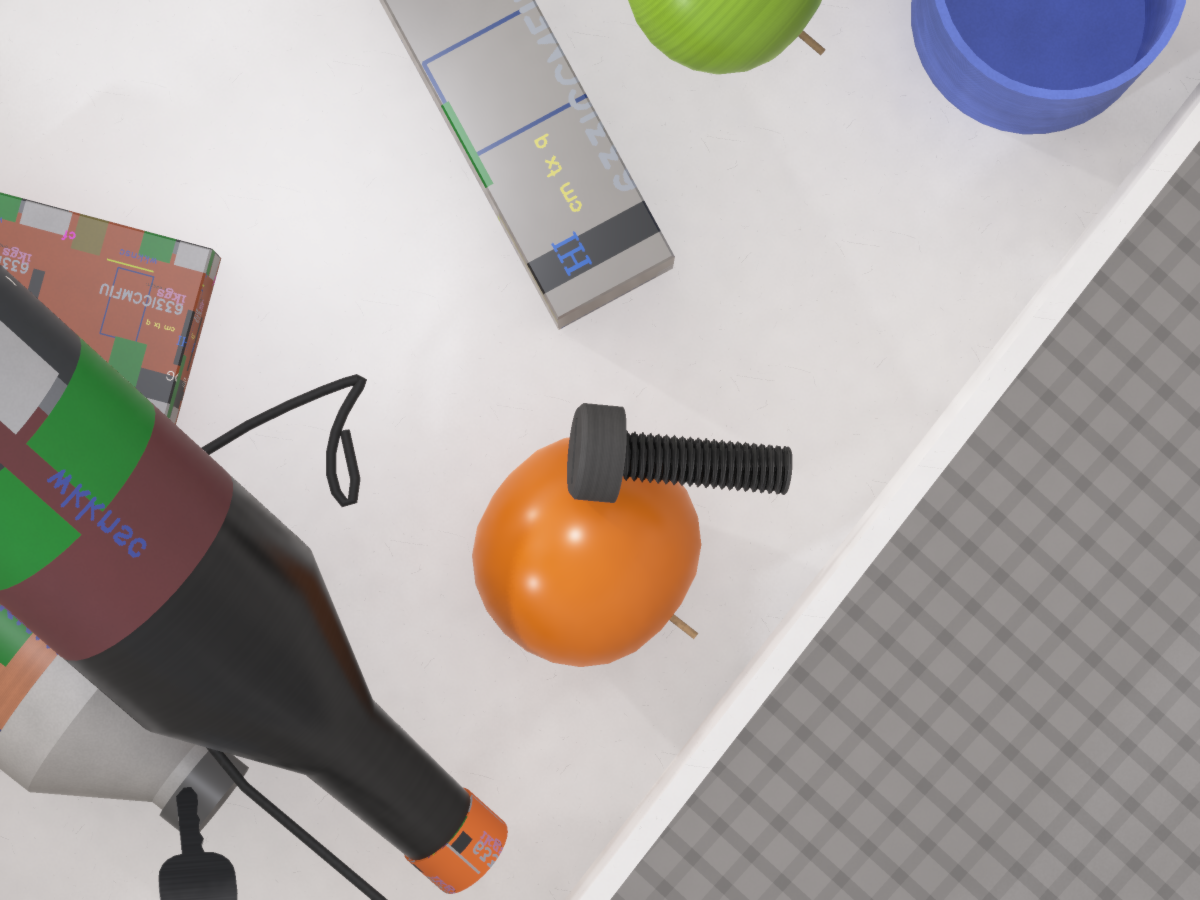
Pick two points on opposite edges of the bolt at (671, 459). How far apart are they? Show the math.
Actual size ≈ 7.0 cm
Endpoints: (568, 450), (791, 471)
Apparent size = √((791 - 568)² + (471 - 450)²) = 224 px
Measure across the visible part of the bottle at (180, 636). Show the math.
Actual size ≈ 7.5 cm
Endpoints: (118, 705), (284, 524)
Apparent size = √((284 - 118)² + (705 - 524)²) = 246 px
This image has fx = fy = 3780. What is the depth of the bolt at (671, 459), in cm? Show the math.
Depth = focal length · actual size / apparent size = 3780 · 7.0 / 224 = 118.1 cm
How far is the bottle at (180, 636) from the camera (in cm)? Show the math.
Depth = focal length · actual size / apparent size = 3780 · 7.5 / 246 = 115.2 cm
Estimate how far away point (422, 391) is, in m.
1.26
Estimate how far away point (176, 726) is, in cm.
115.1
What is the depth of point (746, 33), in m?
1.16
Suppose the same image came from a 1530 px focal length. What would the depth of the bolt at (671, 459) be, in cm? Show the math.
Depth = focal length · actual size / apparent size = 1530 · 7.0 / 224 = 47.8 cm
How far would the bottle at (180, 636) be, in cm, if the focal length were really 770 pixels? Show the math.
Depth = focal length · actual size / apparent size = 770 · 7.5 / 246 = 23.5 cm
